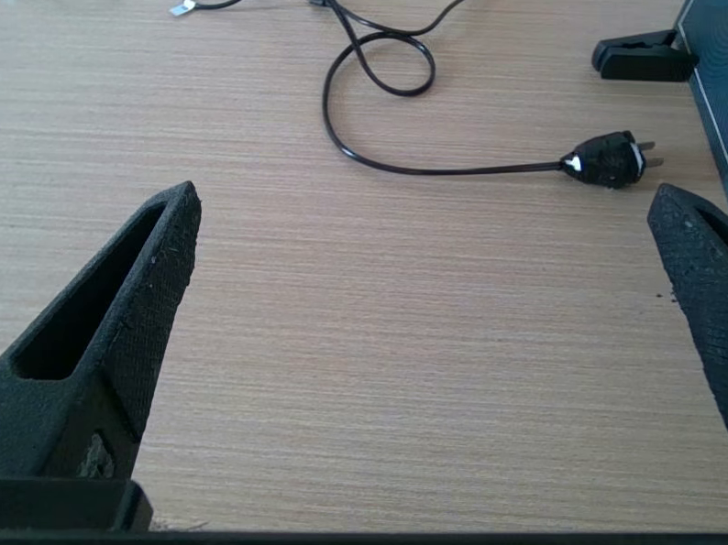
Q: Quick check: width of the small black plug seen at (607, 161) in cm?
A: Close to 3.2 centimetres.
